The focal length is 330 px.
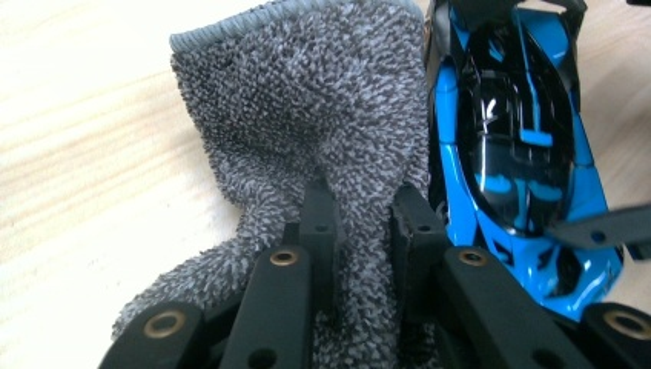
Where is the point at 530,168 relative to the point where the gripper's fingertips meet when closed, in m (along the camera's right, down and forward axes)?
(0.062, -0.013, 0.003)

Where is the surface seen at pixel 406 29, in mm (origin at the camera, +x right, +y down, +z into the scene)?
(19, -36, 77)

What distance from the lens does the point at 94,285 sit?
0.109 m

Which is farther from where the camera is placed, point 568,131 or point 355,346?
point 568,131

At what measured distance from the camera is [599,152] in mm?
159

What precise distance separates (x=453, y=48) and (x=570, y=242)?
3.31 inches

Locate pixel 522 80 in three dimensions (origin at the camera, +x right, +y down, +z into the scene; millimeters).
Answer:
(72, -38, 121)

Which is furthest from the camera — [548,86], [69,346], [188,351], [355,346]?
[548,86]

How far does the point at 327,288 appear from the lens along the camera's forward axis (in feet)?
0.233

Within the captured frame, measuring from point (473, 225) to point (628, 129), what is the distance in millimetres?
126

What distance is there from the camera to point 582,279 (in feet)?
0.356

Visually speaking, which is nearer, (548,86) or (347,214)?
(347,214)

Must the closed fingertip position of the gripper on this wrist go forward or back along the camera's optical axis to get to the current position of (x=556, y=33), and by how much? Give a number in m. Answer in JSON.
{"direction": "forward", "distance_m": 0.031}

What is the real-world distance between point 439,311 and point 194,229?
0.088 metres

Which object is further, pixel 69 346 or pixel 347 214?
pixel 69 346

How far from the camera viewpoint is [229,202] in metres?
0.125

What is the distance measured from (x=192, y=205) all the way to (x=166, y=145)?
1.09 inches

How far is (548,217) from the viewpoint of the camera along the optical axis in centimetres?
11.3

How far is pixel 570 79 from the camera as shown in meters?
0.136

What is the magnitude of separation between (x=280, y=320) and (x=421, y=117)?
57 mm

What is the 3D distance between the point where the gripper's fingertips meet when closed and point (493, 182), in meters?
0.050

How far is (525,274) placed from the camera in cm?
10.8

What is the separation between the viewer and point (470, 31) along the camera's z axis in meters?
0.140

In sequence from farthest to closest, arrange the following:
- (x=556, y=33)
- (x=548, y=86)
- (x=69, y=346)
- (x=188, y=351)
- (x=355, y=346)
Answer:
(x=556, y=33), (x=548, y=86), (x=69, y=346), (x=355, y=346), (x=188, y=351)

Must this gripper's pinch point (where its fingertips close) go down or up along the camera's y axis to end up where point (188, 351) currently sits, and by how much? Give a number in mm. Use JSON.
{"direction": "down", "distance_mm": 18}

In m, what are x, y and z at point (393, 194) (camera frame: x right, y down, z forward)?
(0.016, 0.002, 0.080)

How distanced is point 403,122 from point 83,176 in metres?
0.116
